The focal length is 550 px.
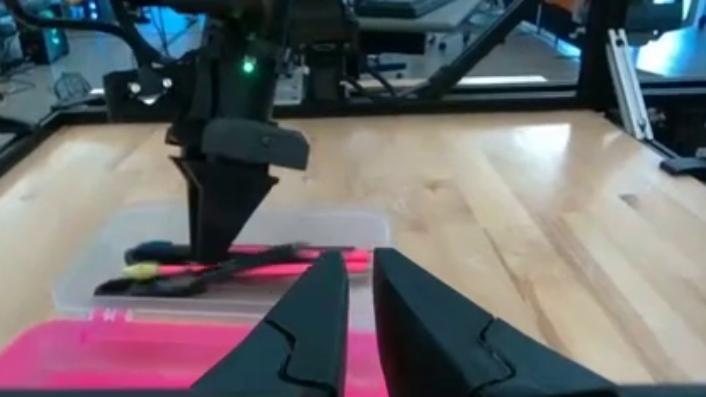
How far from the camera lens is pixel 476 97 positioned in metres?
0.76

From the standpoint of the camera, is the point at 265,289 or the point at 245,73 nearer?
the point at 245,73

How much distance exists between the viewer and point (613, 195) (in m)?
0.54

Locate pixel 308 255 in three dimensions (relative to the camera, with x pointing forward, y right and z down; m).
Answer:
(0.408, -0.034, 0.042)

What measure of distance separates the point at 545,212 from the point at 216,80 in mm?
320

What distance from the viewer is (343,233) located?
0.44 metres

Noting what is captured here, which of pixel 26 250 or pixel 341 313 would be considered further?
pixel 26 250

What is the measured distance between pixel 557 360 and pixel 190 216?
1.036ft

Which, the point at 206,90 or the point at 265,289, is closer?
the point at 206,90

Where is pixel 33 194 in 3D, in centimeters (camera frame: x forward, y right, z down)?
(52.9, -32.5, -0.4)

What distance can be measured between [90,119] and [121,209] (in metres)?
0.28

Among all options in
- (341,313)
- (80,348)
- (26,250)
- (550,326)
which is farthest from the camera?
(26,250)

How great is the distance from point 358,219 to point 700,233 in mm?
278

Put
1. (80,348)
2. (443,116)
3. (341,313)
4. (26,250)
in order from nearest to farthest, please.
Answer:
1. (341,313)
2. (80,348)
3. (26,250)
4. (443,116)

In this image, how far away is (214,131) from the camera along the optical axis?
29.4 centimetres

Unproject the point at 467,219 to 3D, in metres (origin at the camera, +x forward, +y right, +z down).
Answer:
(0.493, 0.099, 0.018)

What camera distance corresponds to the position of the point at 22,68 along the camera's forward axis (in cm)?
399.6

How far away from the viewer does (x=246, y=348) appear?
67 millimetres

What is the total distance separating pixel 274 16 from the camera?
0.33 m

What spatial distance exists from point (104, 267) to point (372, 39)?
789mm

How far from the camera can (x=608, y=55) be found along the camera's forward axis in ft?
2.37

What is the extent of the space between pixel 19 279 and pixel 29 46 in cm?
457.0

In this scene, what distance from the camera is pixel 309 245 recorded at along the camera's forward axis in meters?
0.43
